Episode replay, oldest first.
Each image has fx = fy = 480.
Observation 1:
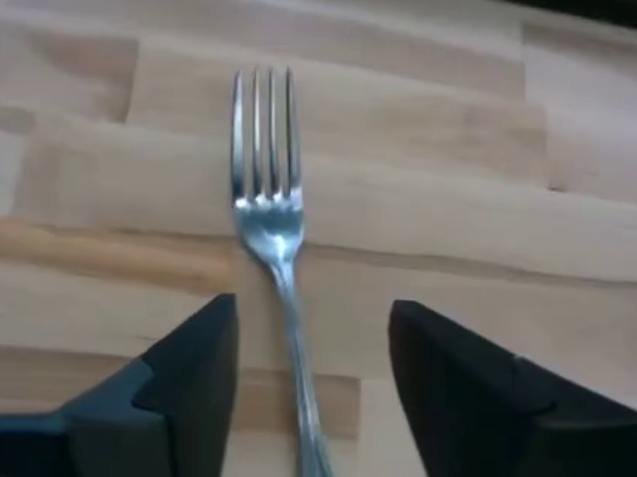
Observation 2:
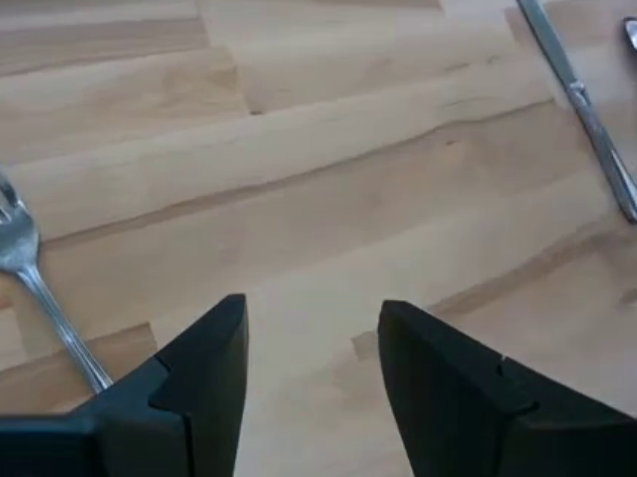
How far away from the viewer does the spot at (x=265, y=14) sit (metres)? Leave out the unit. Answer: 0.287
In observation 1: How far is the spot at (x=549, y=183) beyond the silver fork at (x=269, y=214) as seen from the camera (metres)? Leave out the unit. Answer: 0.040
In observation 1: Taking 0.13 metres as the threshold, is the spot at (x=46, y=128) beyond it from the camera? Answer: Yes.
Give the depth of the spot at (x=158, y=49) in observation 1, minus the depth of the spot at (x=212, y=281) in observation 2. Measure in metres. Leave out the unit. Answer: -0.041
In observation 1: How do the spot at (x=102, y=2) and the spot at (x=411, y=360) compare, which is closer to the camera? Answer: spot at (x=411, y=360)
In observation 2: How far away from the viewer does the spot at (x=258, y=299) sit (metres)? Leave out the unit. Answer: 0.248
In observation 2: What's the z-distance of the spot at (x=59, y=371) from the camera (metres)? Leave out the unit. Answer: 0.204
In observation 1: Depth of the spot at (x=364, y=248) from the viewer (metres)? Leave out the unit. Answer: 0.201
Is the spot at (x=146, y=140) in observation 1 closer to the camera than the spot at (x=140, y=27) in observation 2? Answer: Yes.
